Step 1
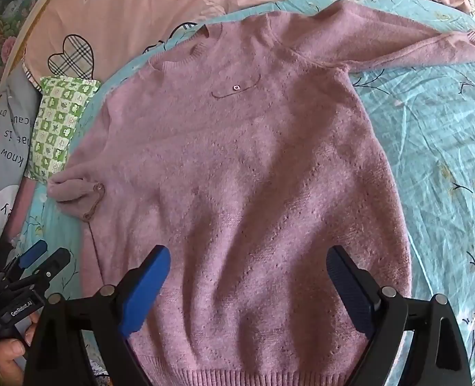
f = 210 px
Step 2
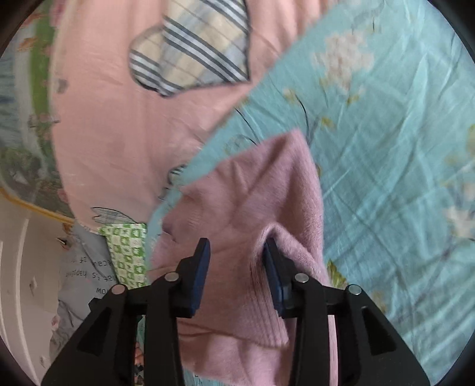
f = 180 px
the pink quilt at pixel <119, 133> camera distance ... 25.4cm
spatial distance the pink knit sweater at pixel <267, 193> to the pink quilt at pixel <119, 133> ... 26.9cm
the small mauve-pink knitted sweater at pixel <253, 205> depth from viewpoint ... 16.0cm
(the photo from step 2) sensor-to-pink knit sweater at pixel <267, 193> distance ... 15.0cm
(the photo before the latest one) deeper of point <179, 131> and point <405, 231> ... point <179, 131>
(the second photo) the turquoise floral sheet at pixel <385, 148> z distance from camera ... 8.5cm
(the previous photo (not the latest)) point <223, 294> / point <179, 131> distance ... 20.6cm
